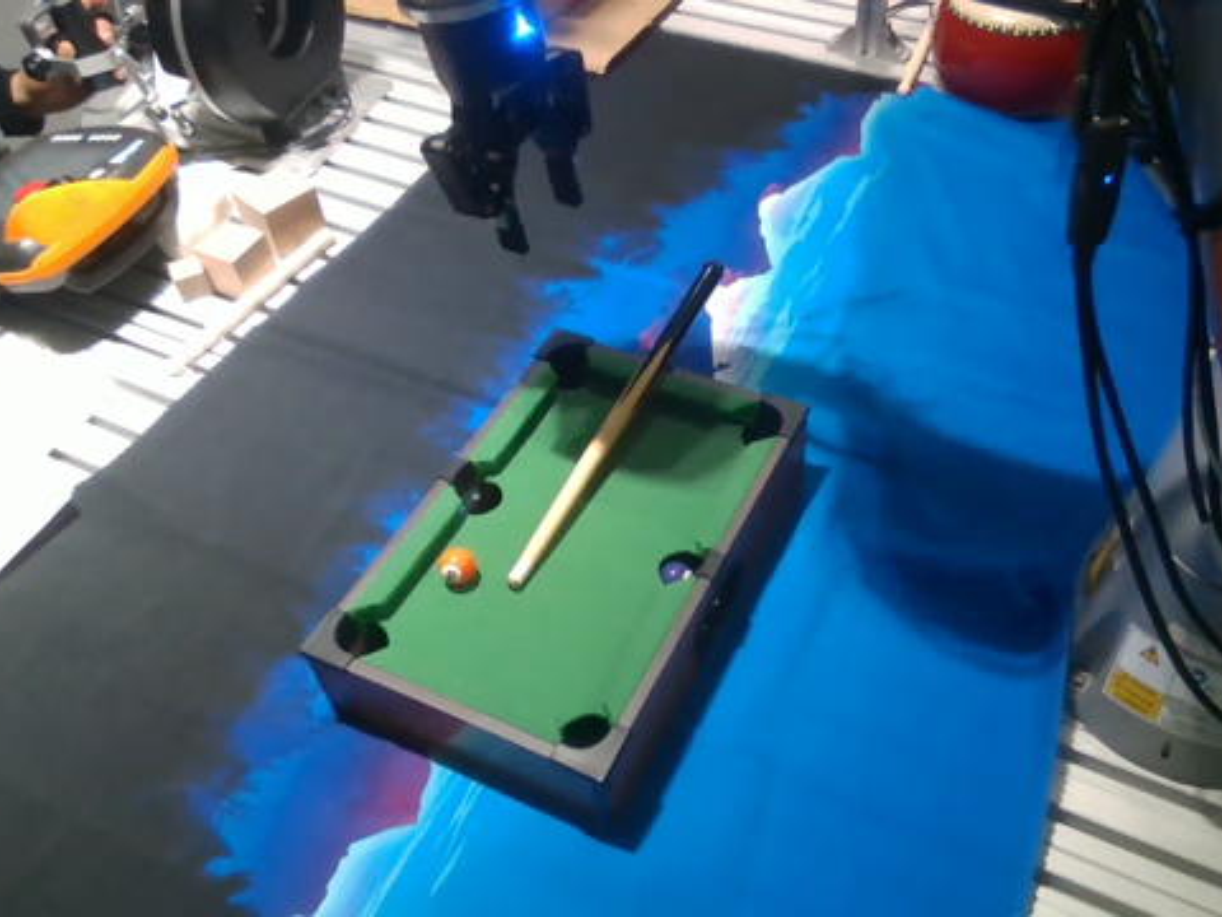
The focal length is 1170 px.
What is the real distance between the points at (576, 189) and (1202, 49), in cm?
46.1
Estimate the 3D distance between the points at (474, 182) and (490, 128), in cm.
3.5
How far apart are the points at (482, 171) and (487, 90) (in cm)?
6.5
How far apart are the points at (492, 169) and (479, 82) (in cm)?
6.5
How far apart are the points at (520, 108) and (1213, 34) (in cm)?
43.9
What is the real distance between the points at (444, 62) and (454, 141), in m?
0.047
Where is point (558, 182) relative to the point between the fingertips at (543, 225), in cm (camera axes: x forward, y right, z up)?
0.5, 1.0, 3.2
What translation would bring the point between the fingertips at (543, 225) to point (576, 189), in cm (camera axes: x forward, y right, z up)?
0.1, 2.3, 2.6
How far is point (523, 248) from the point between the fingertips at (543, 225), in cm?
3.5
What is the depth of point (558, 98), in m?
0.815
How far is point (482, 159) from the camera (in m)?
0.780
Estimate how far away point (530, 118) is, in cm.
77.7
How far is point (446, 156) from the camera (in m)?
0.728
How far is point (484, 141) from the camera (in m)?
0.753
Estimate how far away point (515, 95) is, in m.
0.759
